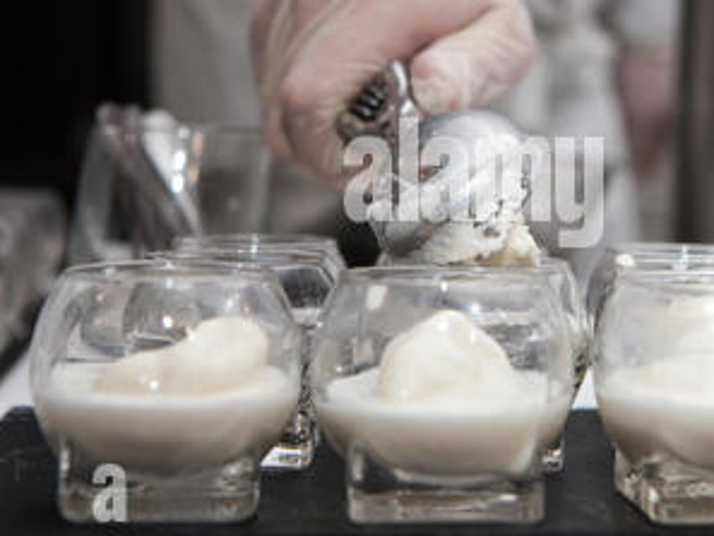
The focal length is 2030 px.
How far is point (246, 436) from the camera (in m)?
0.620
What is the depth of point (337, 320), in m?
0.631
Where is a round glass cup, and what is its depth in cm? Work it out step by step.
Pixel: (164, 388)
Edge pixels: (85, 520), (236, 268)
Size in the image = √((236 - 85)² + (520 - 268)²) = 294 px
True size ≈ 9.0 cm
Distance = focal length × true size / size in the image = 2030 × 9.0 / 294 = 62.1 cm
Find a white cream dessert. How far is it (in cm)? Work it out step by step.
Pixel: (174, 402)
Edge pixels: (42, 419), (299, 383)
Size in the image = √((299 - 42)² + (419 - 383)²) = 260 px
True size ≈ 7.9 cm
Distance = focal length × true size / size in the image = 2030 × 7.9 / 260 = 61.7 cm
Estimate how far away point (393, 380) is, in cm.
61.5
